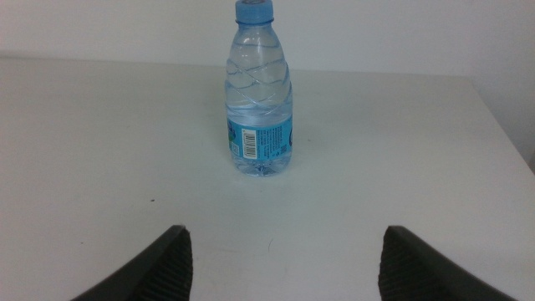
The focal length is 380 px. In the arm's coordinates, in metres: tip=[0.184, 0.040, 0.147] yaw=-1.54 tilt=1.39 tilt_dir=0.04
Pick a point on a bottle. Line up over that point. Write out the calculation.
Bottle: pixel (257, 83)
Spot straight below the gripper: below the picture
Error right in the picture ~ -0.018 m
Error up in the picture ~ 0.231 m
Picture right, in the arm's axes = (cos(yaw), sin(yaw)) = (cos(-1.54), sin(-1.54)) = (0.031, -1.000)
Picture up, in the arm's axes = (-sin(yaw), cos(yaw)) = (1.000, 0.031)
Move = error right * picture right + error up * picture up = -0.018 * (0.031, -1.000) + 0.231 * (1.000, 0.031) = (0.230, 0.025) m
New position = tip + move = (0.184, 0.040) + (0.230, 0.025) = (0.414, 0.065) m
Distance to move = sqrt(0.230**2 + 0.025**2) = 0.231 m
Lined up already (within 0.02 m)? 0.231 >= 0.02, so no
